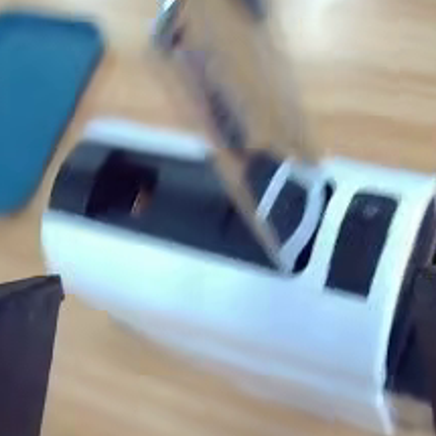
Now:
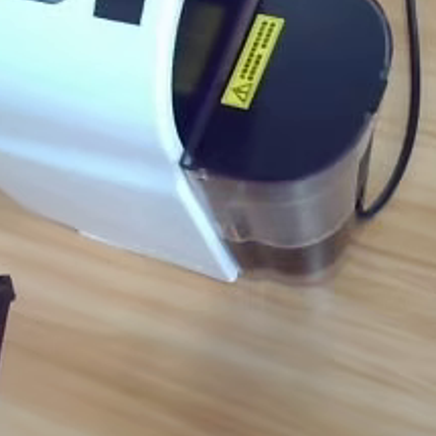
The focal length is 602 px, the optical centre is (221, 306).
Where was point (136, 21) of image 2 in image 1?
[364, 293]
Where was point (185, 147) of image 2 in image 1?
[389, 372]
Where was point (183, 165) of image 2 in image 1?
[386, 387]
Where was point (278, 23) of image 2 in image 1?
out of view
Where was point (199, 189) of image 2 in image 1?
[395, 398]
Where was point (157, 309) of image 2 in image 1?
out of view
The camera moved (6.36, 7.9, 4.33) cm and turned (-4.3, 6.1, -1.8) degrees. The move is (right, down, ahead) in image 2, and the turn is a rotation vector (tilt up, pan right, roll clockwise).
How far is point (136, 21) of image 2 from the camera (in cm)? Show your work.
Same point in image 1: (364, 293)
Lens distortion: small
With the camera's turn undone = (364, 293) rotated by (4.3, -6.1, 1.8) degrees = (299, 252)
Shift in y = 252 - 21 = 231 px
Pixels from centre = 252 - 306 = -54 px
Depth = (focal length × move down - pixels from centre × move ahead) / shift = (602 × 7.9 - (-54) × 4.33) / 231 = (4755.8 - (-233.82)) / 231 = 4989.62 / 231 = 21.6 cm
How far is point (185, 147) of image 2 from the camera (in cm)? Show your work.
Same point in image 1: (389, 372)
Lens distortion: small
With the camera's turn undone = (389, 372) rotated by (4.3, -6.1, 1.8) degrees = (320, 330)
Shift in y = 330 - 147 = 183 px
Pixels from centre = 330 - 306 = 24 px
Depth = (focal length × move down - pixels from centre × move ahead) / shift = (602 × 7.9 - 24 × 4.33) / 183 = (4755.8 - 103.92) / 183 = 4651.88 / 183 = 25.4 cm
